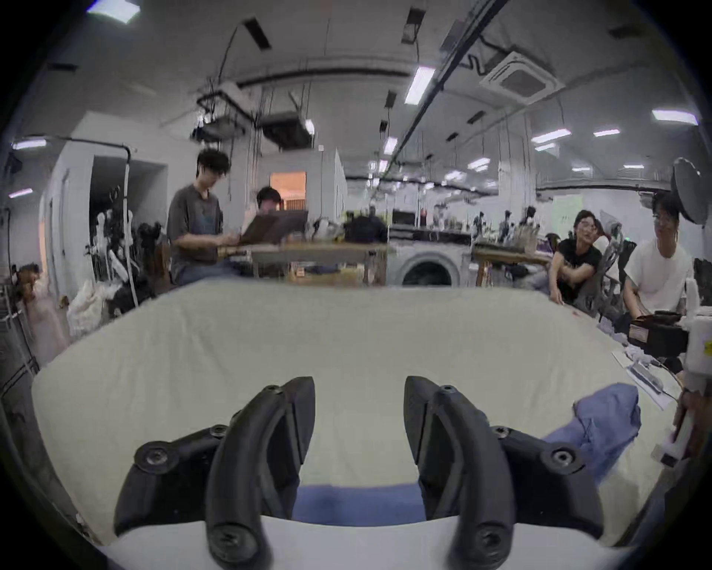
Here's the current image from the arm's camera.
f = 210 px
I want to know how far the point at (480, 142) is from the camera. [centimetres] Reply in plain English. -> Seen from the camera, the point at (480, 142) lies at a depth of 555.3 cm.
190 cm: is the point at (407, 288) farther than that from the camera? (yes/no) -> no
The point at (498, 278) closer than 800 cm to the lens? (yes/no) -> yes
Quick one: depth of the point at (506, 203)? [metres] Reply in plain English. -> The distance between the lens and the point at (506, 203) is 5.084 m.
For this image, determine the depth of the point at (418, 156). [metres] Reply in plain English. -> From the lens, the point at (418, 156) is about 7.293 m away.
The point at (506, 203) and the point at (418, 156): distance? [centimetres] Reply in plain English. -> As the crow flies, the point at (506, 203) to the point at (418, 156) is 405.5 cm.
